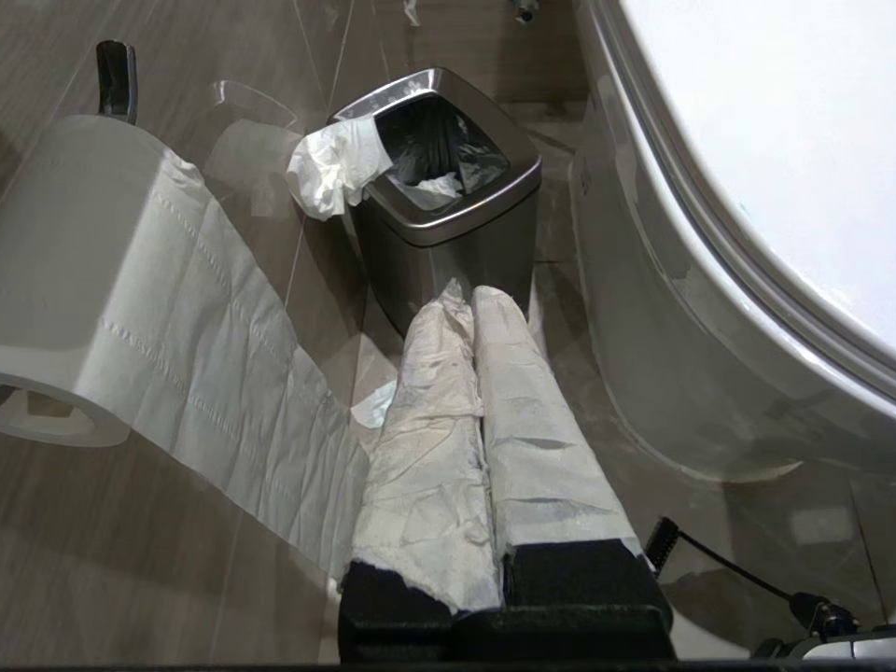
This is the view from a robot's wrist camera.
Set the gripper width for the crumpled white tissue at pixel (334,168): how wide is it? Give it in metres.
0.105 m
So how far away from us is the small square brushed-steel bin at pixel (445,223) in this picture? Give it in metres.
0.593 m
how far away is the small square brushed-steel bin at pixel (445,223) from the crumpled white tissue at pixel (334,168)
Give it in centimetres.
13.8 cm
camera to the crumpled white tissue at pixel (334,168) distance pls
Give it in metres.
0.637 m
